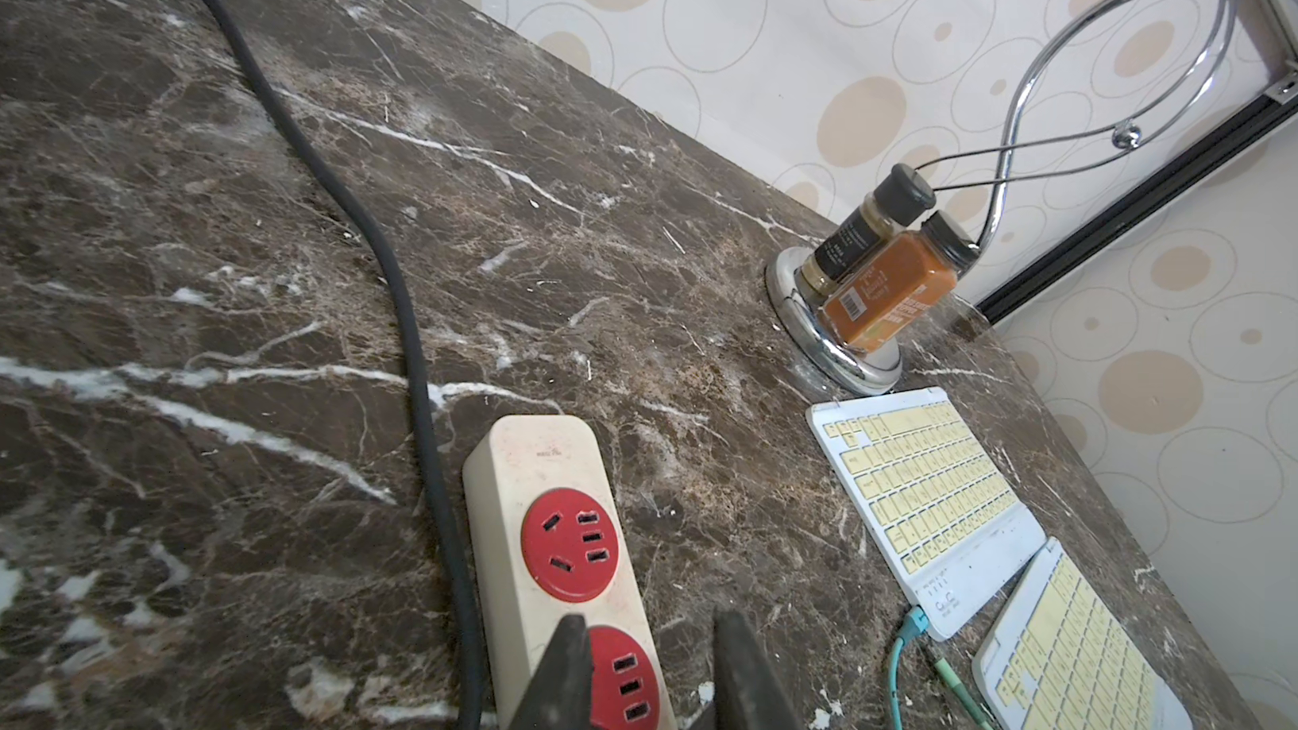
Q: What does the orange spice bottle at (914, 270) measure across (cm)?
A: 5.2 cm
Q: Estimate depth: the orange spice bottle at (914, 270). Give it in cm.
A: 37.5 cm
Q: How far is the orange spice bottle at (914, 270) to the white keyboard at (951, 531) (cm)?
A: 17.7 cm
